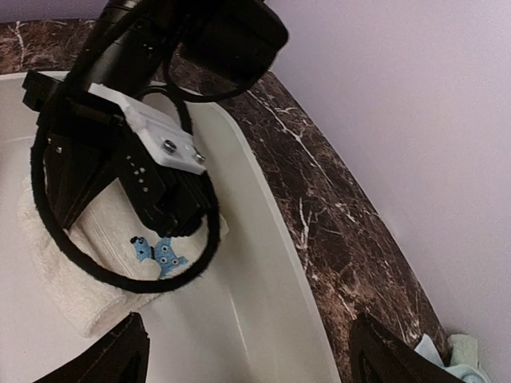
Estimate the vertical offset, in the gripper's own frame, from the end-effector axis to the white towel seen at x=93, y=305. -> 5.1 cm down
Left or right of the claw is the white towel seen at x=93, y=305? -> Left
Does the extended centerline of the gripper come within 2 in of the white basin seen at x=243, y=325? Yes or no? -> No
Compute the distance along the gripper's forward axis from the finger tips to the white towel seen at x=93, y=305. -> Roughly 4.6 cm
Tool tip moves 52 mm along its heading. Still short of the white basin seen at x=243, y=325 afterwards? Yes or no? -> Yes
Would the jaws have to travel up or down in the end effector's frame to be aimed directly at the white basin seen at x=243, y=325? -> Down
